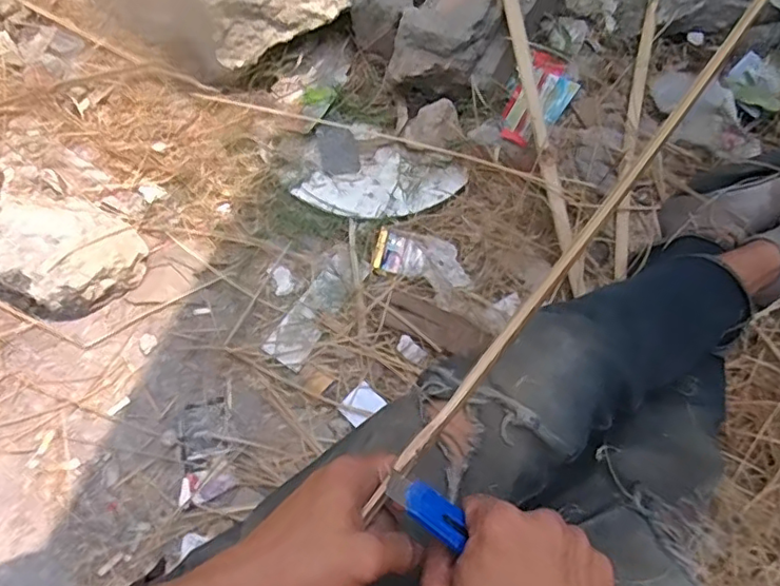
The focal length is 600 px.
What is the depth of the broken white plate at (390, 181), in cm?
93.9
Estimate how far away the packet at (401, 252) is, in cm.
90.4
